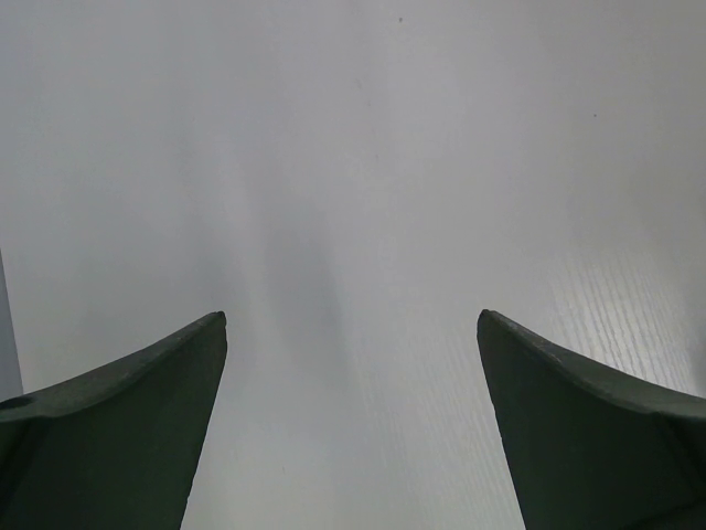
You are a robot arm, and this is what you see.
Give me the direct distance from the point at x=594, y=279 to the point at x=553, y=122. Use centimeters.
10.8
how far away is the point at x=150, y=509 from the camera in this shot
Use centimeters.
9.4
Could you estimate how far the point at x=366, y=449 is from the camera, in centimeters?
28.3
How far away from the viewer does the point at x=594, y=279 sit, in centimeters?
27.5
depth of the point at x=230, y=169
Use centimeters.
31.1
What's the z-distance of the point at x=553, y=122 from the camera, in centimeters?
28.6
